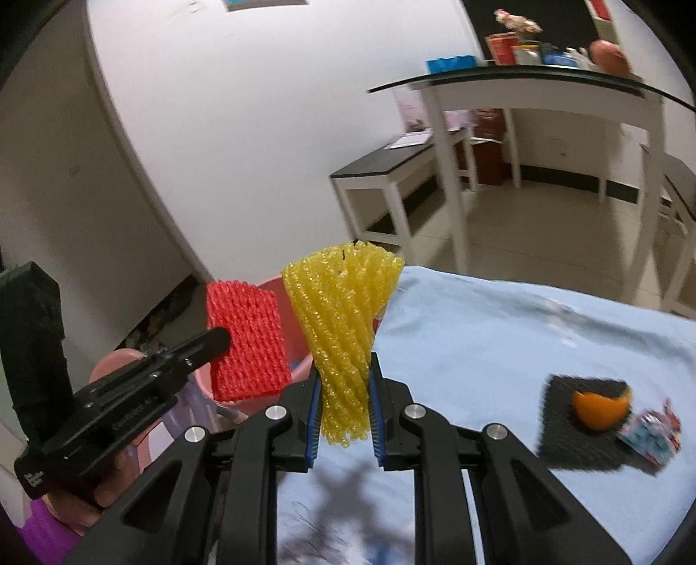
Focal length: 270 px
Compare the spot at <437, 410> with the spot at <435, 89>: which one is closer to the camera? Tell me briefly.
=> The spot at <437, 410>, by the look of it.
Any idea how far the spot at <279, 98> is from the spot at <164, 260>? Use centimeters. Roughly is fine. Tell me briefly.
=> Around 150 cm, point to point.
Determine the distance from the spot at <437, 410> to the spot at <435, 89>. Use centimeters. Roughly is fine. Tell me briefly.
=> Somewhere around 69 cm.
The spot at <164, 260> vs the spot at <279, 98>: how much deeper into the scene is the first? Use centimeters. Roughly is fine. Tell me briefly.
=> Looks like 87 cm.
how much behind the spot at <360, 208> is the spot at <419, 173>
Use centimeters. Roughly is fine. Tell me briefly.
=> Roughly 27 cm farther from the camera.
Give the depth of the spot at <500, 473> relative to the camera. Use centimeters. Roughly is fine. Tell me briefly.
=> Depth: 5 cm.
